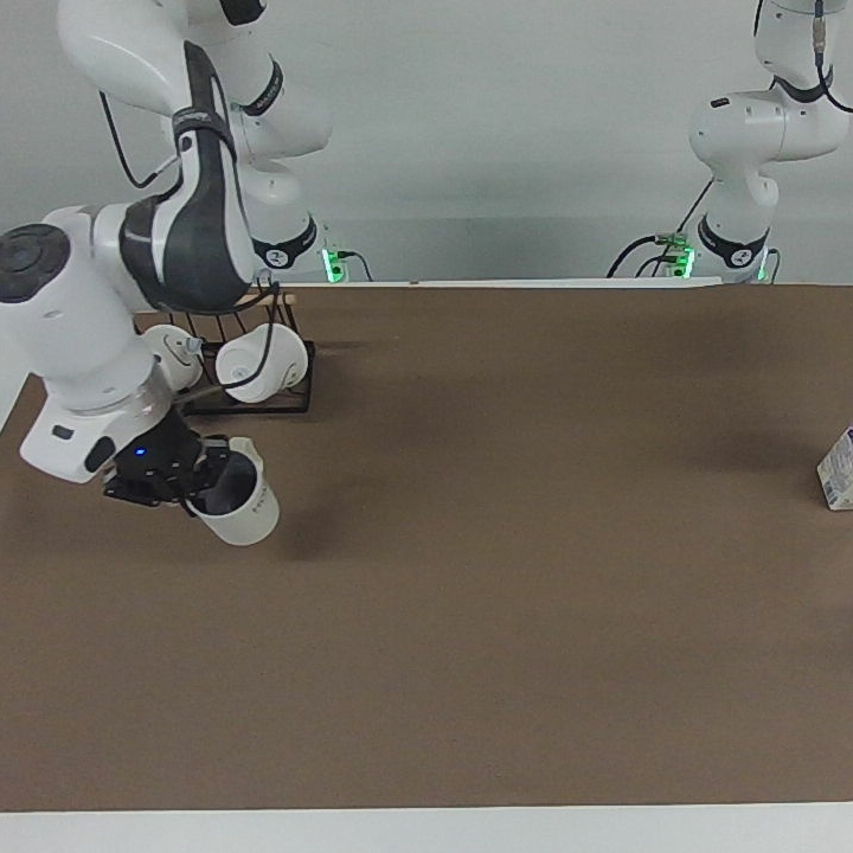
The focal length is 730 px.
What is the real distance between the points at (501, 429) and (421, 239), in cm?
102.9
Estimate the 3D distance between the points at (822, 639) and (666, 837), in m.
0.306
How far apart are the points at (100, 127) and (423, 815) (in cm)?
162.3
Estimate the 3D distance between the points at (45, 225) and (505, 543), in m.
0.621
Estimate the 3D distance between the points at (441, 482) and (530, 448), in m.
0.139
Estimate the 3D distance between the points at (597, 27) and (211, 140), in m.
1.126
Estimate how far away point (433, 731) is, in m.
0.825
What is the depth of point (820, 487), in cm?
101.4
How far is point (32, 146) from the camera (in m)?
1.661
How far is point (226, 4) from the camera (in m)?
0.794
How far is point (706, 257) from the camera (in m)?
1.341
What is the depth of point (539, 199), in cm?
185.5
